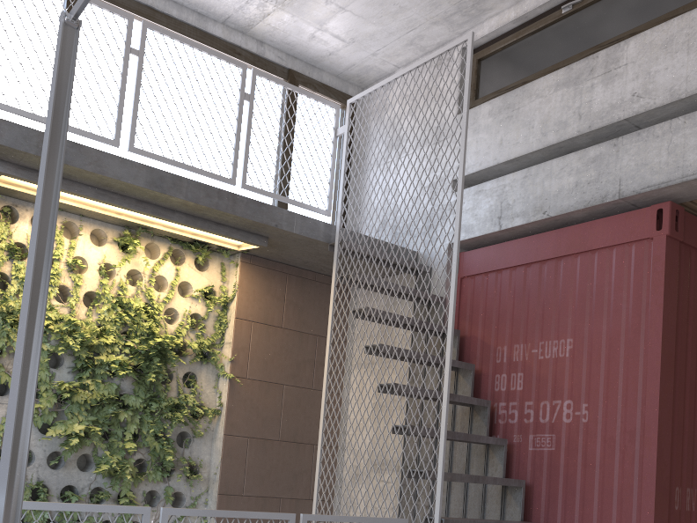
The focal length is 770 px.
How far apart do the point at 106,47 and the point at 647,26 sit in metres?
4.08

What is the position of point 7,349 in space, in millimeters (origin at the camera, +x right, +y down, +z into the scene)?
(-2510, 632, 5569)

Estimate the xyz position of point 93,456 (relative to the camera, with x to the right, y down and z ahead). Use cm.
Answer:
(-199, 150, 579)

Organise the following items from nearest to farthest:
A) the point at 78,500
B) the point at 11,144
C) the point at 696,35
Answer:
the point at 11,144, the point at 696,35, the point at 78,500

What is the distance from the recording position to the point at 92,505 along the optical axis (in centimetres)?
358

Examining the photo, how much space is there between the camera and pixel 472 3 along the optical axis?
6752mm

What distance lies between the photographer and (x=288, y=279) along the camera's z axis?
7012 mm

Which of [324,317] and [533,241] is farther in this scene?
[324,317]

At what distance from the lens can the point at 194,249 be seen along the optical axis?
21.5ft

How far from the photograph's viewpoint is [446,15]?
22.8ft

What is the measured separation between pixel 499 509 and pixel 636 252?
2038 mm

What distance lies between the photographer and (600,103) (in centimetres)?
577

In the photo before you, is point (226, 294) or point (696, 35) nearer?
point (696, 35)

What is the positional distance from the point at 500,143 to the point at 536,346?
170cm

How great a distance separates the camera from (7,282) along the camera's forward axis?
18.9ft

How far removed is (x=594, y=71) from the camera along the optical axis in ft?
19.3

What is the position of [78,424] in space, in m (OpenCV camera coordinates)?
(-2.05, 1.22, 5.66)

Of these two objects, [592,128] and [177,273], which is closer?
[592,128]

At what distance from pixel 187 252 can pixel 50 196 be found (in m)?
4.04

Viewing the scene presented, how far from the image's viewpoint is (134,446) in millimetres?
5825

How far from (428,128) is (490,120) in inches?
30.0

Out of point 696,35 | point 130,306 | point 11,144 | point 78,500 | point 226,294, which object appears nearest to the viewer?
point 11,144

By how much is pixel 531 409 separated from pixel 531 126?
85.7 inches
